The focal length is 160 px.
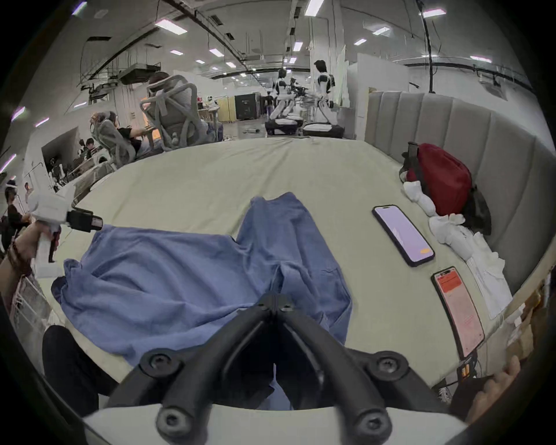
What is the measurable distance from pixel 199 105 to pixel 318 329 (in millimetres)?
2201

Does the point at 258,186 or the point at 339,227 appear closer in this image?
the point at 339,227

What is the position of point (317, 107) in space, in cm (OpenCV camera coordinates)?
(70.2, -204.5, 239.7)

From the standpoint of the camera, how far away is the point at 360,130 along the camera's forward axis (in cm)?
239.0

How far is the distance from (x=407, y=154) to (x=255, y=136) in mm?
3431

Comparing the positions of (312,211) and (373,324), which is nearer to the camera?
(373,324)

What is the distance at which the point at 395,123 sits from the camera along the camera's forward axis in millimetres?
542

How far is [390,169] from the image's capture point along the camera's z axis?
518 mm

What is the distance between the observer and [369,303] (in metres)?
0.177

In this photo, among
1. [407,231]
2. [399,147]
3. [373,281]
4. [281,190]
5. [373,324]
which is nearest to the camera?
[373,324]

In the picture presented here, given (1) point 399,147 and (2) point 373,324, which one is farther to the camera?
(1) point 399,147

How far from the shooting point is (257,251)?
9.14 inches

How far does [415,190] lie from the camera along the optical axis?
346mm

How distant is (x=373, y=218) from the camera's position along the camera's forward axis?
30.7 centimetres

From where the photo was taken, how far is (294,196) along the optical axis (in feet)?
1.150

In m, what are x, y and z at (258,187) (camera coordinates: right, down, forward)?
(-0.051, -0.090, 0.416)

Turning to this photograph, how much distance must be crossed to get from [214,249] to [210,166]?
45.5 cm

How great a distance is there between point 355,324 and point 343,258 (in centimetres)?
10.3

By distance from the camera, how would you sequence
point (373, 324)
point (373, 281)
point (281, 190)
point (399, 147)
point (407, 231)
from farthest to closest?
point (399, 147)
point (281, 190)
point (407, 231)
point (373, 281)
point (373, 324)

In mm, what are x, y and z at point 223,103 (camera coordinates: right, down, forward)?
(-2366, -5113, 5638)

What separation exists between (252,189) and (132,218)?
13.90 inches

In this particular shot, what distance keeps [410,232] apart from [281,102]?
3690 millimetres

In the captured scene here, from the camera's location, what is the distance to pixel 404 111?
0.457 m
